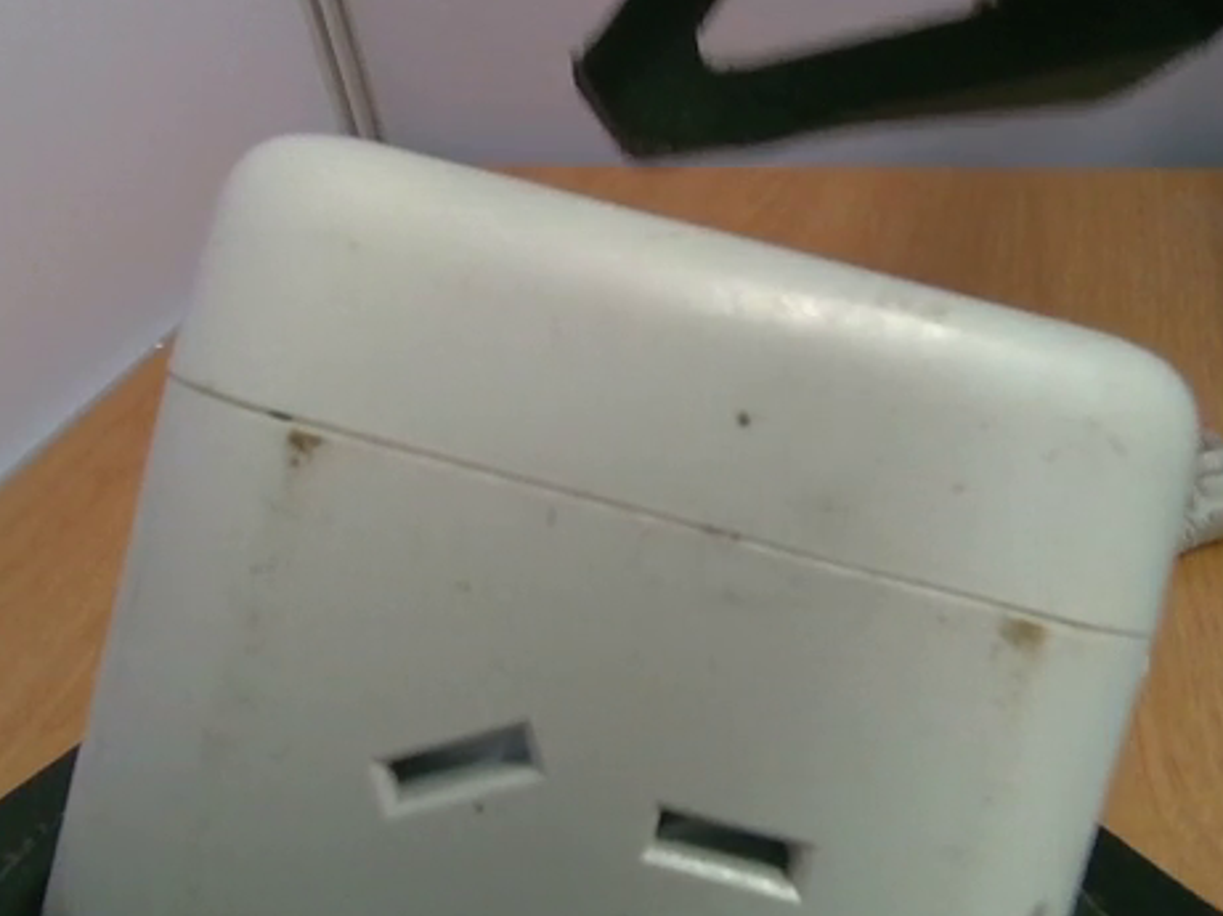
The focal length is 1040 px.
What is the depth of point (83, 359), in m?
0.718
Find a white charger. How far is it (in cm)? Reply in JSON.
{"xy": [632, 627], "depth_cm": 5.5}
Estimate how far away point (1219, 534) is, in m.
0.411
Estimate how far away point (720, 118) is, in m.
0.124
